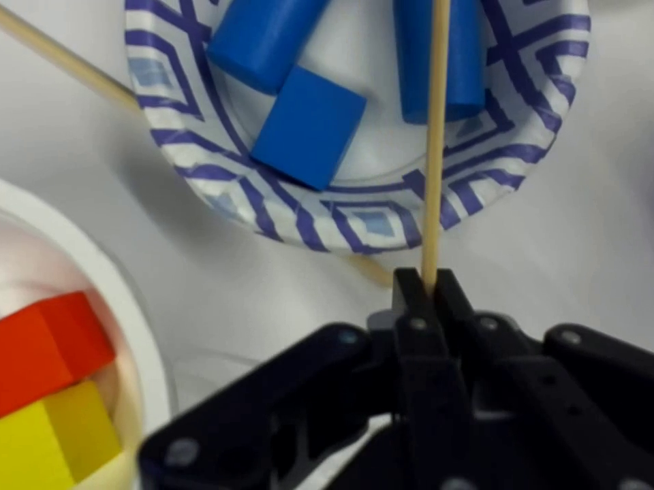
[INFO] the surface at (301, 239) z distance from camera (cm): 16.6
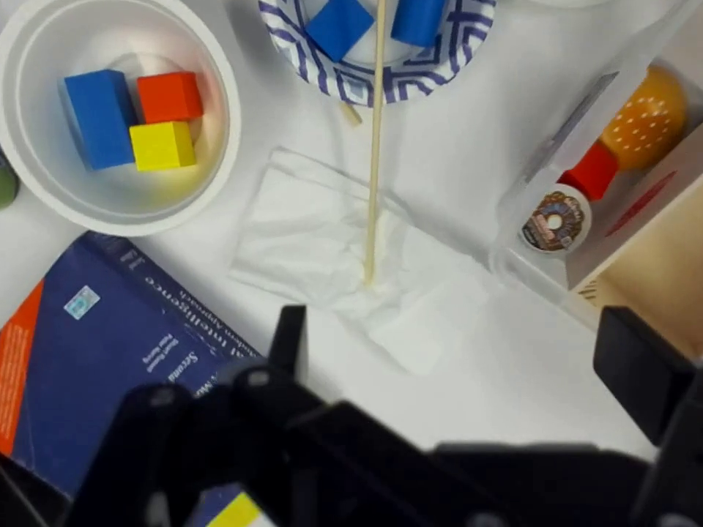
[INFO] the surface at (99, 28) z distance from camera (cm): 34.6
